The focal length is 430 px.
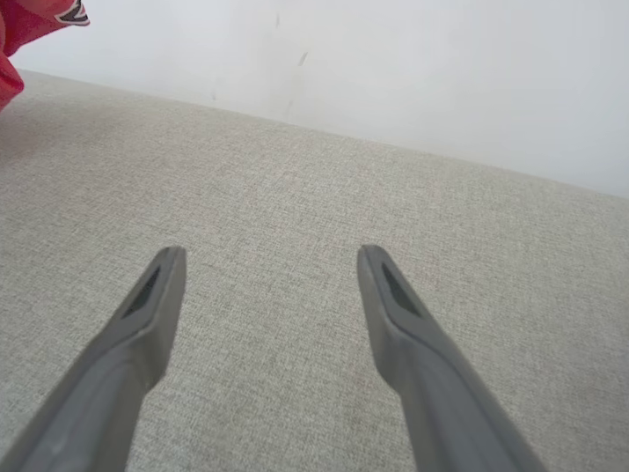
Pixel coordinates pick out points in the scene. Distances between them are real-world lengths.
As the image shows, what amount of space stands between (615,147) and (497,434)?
0.466 m

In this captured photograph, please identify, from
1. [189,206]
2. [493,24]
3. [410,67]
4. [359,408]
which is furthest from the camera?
[410,67]

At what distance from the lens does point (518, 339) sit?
188 mm

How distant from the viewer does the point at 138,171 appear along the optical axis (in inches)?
9.87

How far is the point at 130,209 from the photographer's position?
0.223 m

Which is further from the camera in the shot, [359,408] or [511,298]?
[511,298]

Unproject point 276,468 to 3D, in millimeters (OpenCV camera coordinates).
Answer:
(-12, 74, 140)

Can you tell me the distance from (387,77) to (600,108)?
201 mm

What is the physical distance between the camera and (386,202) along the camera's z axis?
10.04 inches

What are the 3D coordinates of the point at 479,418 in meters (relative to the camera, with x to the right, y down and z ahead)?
(0.024, 0.027, 0.067)

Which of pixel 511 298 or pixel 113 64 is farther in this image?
pixel 113 64

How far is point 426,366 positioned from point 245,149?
0.241 meters

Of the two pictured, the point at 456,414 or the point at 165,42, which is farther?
the point at 165,42

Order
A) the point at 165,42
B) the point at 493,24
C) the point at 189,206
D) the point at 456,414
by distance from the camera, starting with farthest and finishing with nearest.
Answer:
the point at 165,42
the point at 493,24
the point at 189,206
the point at 456,414

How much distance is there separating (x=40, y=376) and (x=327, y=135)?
248 mm

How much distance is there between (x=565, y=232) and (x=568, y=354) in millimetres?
93

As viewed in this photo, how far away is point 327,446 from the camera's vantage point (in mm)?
147

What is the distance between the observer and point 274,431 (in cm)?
14.8

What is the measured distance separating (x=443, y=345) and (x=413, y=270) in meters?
0.135

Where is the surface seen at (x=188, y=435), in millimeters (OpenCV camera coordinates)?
(-42, 66, 144)

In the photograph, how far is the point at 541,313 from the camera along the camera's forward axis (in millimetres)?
201

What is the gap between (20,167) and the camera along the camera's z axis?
0.243 m

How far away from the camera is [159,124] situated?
31.1cm
